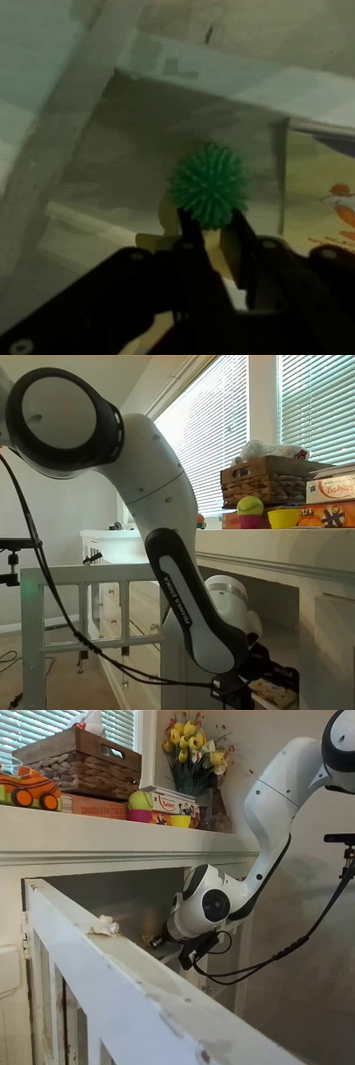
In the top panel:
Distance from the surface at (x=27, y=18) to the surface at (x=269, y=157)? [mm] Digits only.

112

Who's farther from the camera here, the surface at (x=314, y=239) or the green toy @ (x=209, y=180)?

surface at (x=314, y=239)

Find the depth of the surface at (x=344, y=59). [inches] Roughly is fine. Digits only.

19

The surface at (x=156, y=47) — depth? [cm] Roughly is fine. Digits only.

15

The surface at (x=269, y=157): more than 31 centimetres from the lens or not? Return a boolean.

False

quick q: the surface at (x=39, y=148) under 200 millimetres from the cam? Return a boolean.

True

